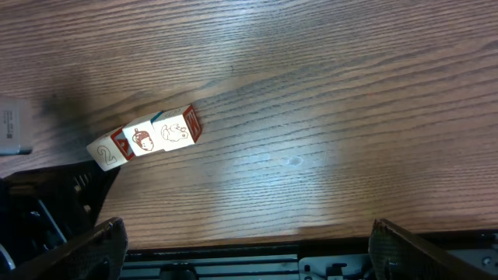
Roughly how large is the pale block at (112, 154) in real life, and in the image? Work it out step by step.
Actual span ≈ 3.2 cm
Edge pixels: (103, 135), (118, 165)
Apparent span = sqrt((118 - 103)^2 + (165 - 135)^2) = 34 px
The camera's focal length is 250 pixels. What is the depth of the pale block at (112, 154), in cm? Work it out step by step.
Depth = focal length * actual span / apparent span = 250 * 3.2 / 34 = 23.5 cm
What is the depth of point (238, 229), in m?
0.305
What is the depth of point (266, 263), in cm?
30.4
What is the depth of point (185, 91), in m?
0.239
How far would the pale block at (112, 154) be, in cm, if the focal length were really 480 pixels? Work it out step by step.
Depth = focal length * actual span / apparent span = 480 * 3.2 / 34 = 45.2 cm
